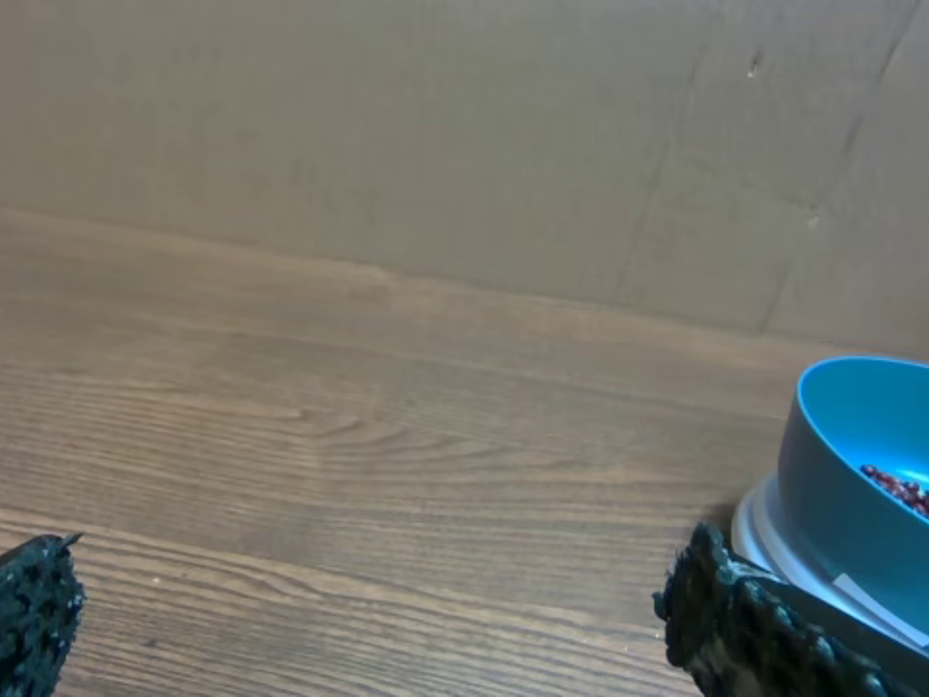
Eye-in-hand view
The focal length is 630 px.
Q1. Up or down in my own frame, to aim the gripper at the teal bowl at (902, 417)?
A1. down

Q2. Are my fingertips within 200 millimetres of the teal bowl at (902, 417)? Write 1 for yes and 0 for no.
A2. 0

